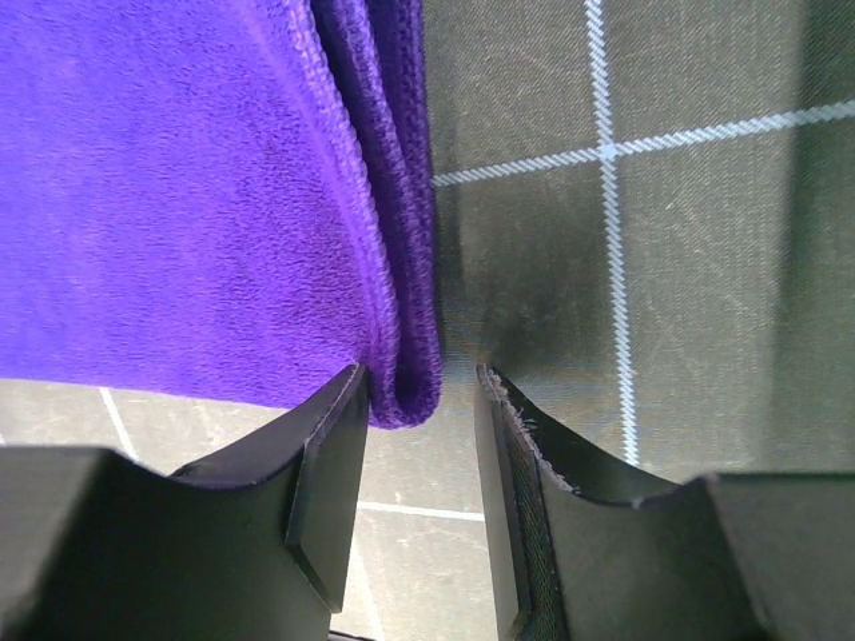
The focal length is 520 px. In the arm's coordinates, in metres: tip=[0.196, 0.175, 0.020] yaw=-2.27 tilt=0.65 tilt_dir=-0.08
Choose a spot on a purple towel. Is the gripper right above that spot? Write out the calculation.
Purple towel: pixel (218, 237)
Spot straight below the gripper: (419, 382)
Error right in the image ≈ -0.063 m
Error up in the image ≈ 0.038 m
Image right, in the arm's axes = (cos(yaw), sin(yaw)) = (cos(-2.27), sin(-2.27)) = (-0.644, -0.765)
Image up, in the arm's axes = (-sin(yaw), cos(yaw)) = (0.765, -0.644)
Move = error right * image right + error up * image up = -0.063 * (-0.644, -0.765) + 0.038 * (0.765, -0.644) = (0.070, 0.024) m
New position = tip + move = (0.196, 0.175) + (0.070, 0.024) = (0.266, 0.199) m
Length of the move = sqrt(0.070^2 + 0.024^2) = 0.074 m
Lined up (within 0.02 m)? 0.074 >= 0.02, so no
